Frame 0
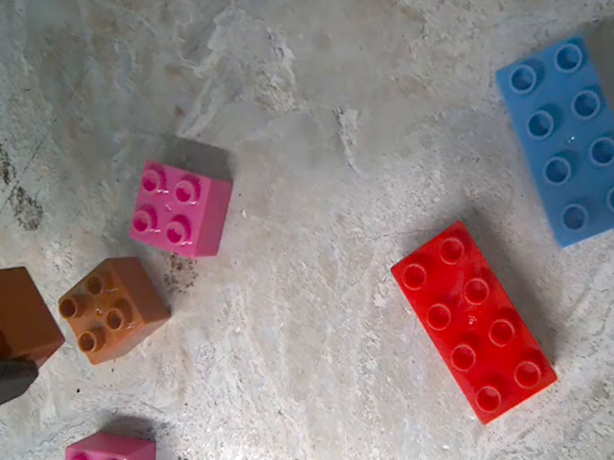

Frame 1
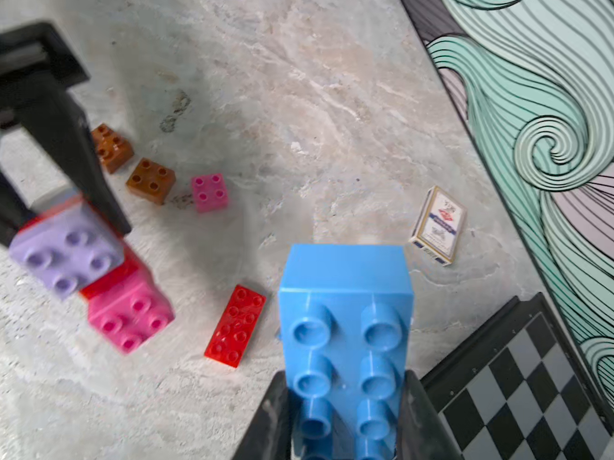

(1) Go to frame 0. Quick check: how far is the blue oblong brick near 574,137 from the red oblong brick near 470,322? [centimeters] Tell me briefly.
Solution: Looks like 6.9 cm.
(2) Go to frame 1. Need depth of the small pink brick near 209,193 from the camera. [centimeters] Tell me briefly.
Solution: About 32.5 cm.
